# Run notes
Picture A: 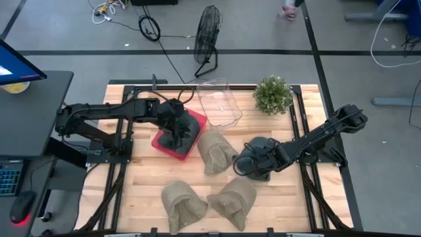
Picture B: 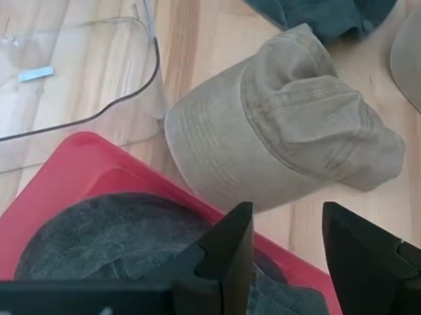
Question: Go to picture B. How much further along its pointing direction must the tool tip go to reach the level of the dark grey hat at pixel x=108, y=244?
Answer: 0.11 meters

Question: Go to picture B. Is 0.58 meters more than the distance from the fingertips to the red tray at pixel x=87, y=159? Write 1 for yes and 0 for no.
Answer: 1

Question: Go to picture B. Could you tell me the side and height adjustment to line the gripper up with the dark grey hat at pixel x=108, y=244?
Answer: 0.13 meters to the left and 0.09 meters down

